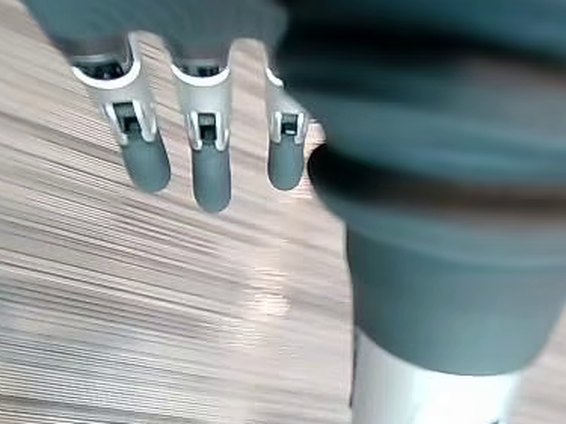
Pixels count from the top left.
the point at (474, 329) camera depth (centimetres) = 6.1
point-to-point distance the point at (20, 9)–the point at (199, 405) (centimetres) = 47.2
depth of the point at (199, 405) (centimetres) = 52.5
